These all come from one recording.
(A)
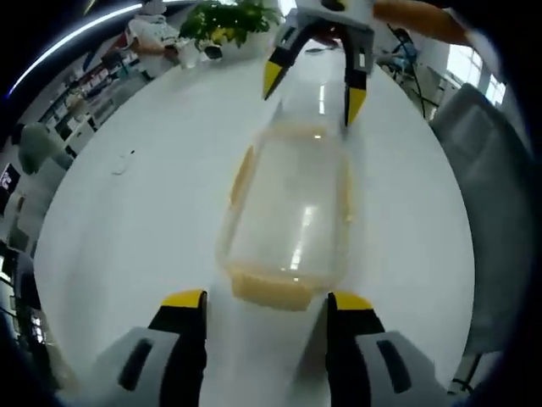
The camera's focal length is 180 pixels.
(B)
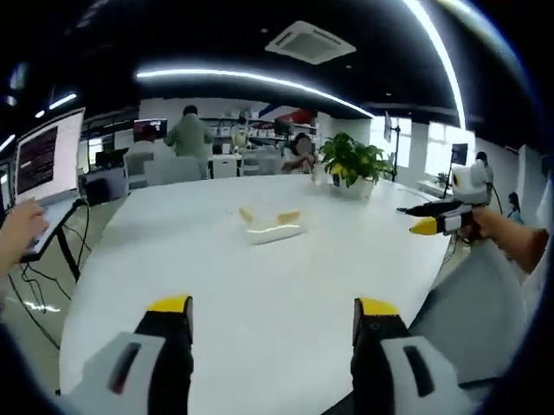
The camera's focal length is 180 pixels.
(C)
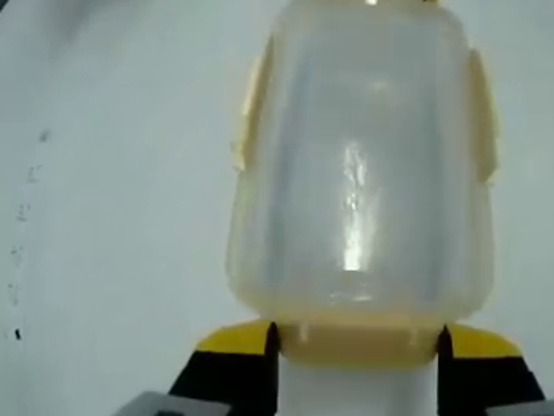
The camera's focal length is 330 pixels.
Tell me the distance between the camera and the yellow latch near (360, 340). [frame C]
4.4 inches
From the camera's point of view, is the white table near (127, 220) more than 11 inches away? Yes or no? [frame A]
no
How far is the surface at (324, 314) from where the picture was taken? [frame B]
9.5 inches
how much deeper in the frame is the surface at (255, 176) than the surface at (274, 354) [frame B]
42.2 inches
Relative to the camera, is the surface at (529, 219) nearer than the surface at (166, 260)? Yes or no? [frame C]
yes
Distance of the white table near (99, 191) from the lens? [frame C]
10.1 inches
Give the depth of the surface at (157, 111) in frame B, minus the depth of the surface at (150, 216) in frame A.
150.3 inches
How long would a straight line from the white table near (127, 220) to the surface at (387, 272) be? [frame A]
12.1 inches
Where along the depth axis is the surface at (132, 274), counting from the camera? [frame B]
10.8 inches
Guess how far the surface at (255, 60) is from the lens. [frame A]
18.6 inches
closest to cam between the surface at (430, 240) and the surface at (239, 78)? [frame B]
the surface at (430, 240)
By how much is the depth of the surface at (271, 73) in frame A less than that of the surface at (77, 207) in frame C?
4.1 inches
